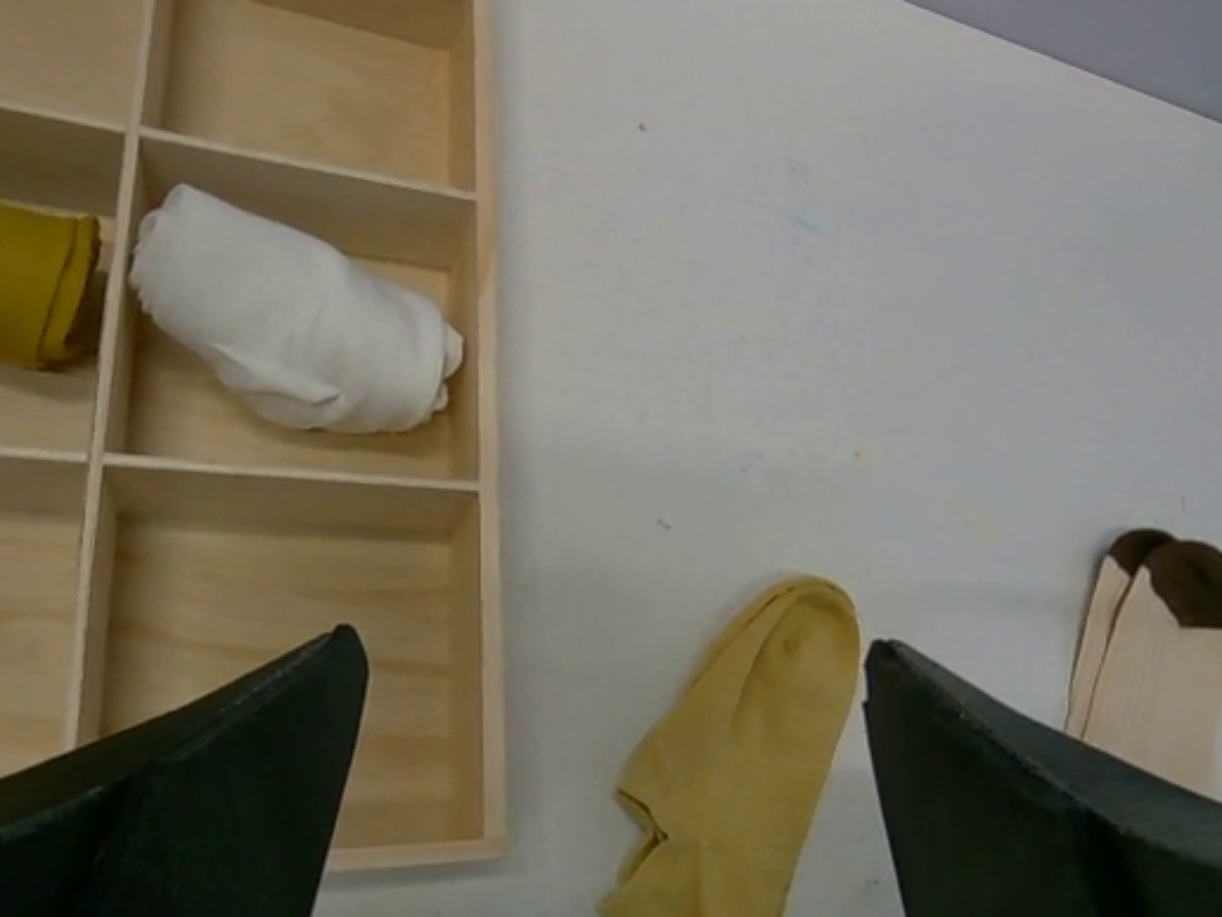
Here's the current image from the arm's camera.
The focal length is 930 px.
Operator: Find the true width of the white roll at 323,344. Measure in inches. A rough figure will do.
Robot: About 2 in across.
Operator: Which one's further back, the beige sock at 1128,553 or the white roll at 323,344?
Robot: Probably the beige sock.
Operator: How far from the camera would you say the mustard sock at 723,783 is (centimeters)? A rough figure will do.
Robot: Maybe 34 cm.
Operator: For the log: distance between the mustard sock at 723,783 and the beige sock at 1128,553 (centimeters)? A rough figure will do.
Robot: approx 25 cm
